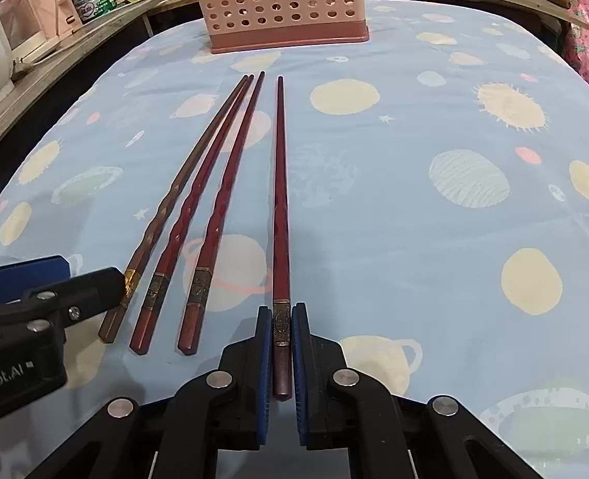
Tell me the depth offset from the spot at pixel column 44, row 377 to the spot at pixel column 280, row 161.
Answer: 12.3 centimeters.
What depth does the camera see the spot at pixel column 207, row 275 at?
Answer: 14.4 centimeters.
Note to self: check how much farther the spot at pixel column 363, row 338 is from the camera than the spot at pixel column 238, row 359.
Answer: 3.5 centimeters.
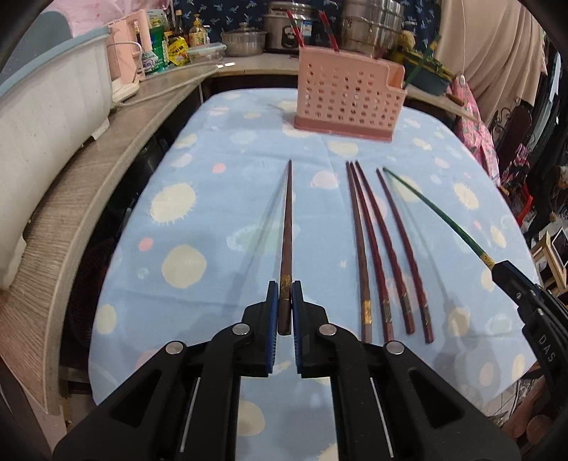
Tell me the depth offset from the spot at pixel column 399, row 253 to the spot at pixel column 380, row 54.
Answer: 39.8 centimeters.
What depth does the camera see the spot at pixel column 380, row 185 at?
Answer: 27.5 centimeters.
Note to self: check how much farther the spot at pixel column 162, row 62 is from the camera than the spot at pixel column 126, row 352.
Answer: 37.9 centimeters.
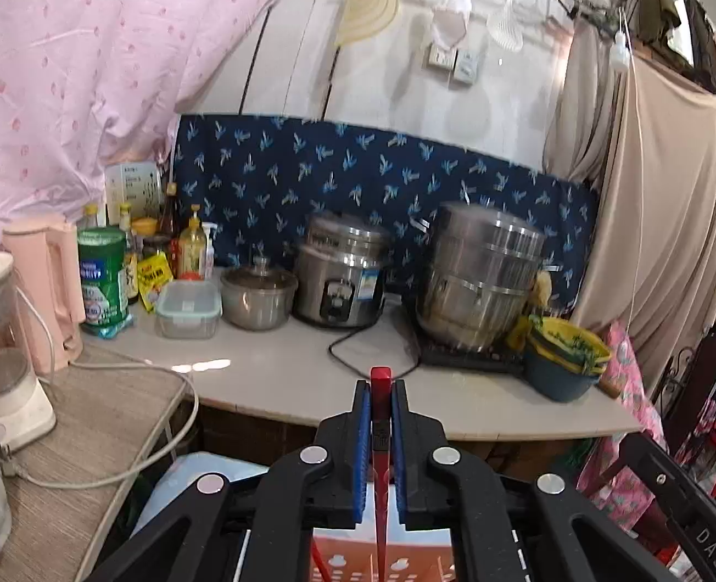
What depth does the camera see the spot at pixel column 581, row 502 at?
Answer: 5.1 centimeters.
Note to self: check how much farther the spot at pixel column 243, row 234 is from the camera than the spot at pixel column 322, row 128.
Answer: 15.6 centimeters.
